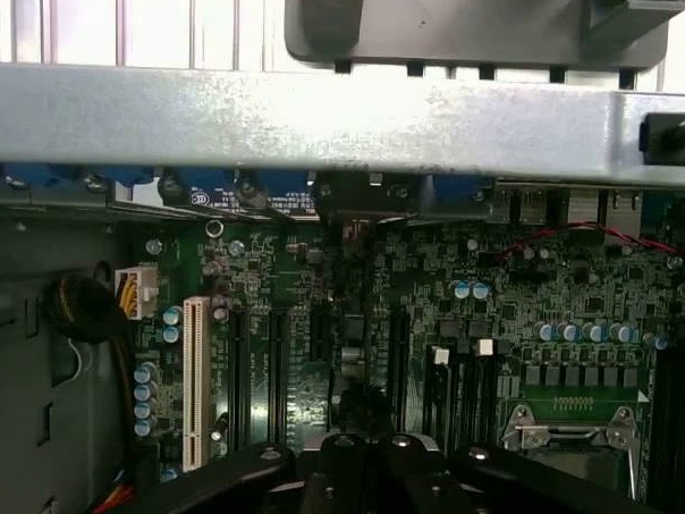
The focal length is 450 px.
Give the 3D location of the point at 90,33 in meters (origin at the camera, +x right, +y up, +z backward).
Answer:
(-0.136, 0.120, -0.239)

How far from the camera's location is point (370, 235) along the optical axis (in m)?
0.227

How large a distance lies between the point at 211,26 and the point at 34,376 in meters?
0.191

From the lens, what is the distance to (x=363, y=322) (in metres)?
0.225

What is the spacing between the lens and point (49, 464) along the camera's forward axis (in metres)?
0.171

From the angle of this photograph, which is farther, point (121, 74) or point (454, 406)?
point (454, 406)

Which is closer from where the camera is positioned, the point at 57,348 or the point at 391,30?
the point at 57,348

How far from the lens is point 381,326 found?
0.229m

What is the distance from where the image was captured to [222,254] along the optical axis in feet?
0.745

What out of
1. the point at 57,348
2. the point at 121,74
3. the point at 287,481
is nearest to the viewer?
the point at 121,74

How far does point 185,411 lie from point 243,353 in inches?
1.54

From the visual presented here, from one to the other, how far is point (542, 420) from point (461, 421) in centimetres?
4.4

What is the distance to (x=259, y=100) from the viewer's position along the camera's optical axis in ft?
0.252

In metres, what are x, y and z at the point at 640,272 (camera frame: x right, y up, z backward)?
(0.156, -0.008, -0.232)

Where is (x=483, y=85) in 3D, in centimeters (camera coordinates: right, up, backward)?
(2.5, 3.0, -7.8)

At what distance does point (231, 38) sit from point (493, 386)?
0.232 meters

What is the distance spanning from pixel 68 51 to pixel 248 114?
225 millimetres

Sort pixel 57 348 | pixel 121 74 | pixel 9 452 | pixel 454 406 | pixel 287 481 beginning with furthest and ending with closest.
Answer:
pixel 454 406 > pixel 57 348 > pixel 9 452 > pixel 287 481 > pixel 121 74

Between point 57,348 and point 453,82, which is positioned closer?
point 453,82

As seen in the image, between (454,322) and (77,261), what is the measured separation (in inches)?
7.00

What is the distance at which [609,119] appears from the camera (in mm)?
79

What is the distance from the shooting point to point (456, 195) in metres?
0.116

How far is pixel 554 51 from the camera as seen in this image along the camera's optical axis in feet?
0.801
